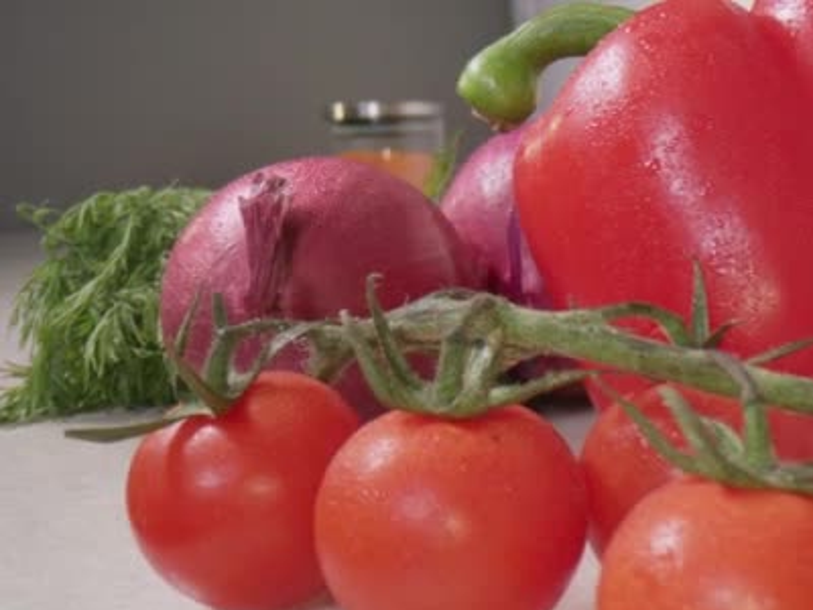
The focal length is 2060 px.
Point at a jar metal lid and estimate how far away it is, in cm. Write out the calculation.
Position in the image: (381, 110)
Endpoints: (326, 112), (440, 110)
Apparent span = sqrt((440 - 326)**2 + (112 - 110)**2) = 114 px
True span ~ 5.0 cm
Depth = focal length * true span / apparent span = 2060 * 5.0 / 114 = 90.4 cm
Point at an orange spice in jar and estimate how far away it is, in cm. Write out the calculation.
Position in the image: (389, 135)
Endpoints: (330, 123), (442, 145)
Apparent span = sqrt((442 - 330)**2 + (145 - 123)**2) = 114 px
True span ~ 5.1 cm
Depth = focal length * true span / apparent span = 2060 * 5.1 / 114 = 92.2 cm
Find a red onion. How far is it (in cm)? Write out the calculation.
Position in the image: (311, 251)
Endpoints: (165, 271), (454, 234)
Apparent span = sqrt((454 - 165)**2 + (271 - 234)**2) = 291 px
True span ~ 6.8 cm
Depth = focal length * true span / apparent span = 2060 * 6.8 / 291 = 48.1 cm
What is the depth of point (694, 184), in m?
0.425
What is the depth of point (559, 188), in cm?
44.2
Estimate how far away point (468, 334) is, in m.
0.372
